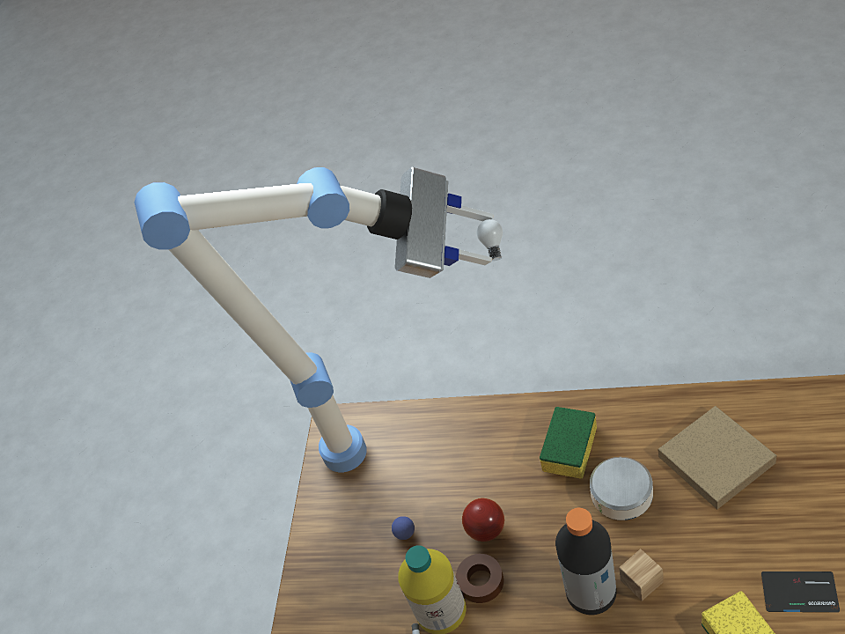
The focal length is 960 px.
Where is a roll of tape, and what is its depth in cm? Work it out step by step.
Location: (486, 589)
Edge pixels: (472, 555), (487, 601)
Size in pixels = sqrt((487 - 472)^2 + (601 - 555)^2) = 48 px
True size ≈ 6.5 cm
Distance = focal length * true size / size in pixels = 960 * 6.5 / 48 = 130.0 cm
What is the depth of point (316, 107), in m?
3.649
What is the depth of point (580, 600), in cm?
121.6
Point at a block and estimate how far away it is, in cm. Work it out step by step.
Location: (641, 574)
Edge pixels: (626, 560), (655, 588)
Size in pixels = sqrt((655 - 626)^2 + (588 - 560)^2) = 40 px
True size ≈ 5.0 cm
Distance = focal length * true size / size in pixels = 960 * 5.0 / 40 = 120.0 cm
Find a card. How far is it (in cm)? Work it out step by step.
Location: (800, 592)
Edge pixels: (764, 592), (835, 592)
Size in pixels = 835 - 764 = 71 px
True size ≈ 8.5 cm
Distance = focal length * true size / size in pixels = 960 * 8.5 / 71 = 114.9 cm
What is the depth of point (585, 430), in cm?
138.3
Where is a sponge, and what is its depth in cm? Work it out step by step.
Location: (568, 442)
Edge pixels: (559, 474), (577, 409)
Size in pixels = sqrt((577 - 559)^2 + (474 - 409)^2) = 67 px
True size ≈ 9.9 cm
Distance = focal length * true size / size in pixels = 960 * 9.9 / 67 = 141.9 cm
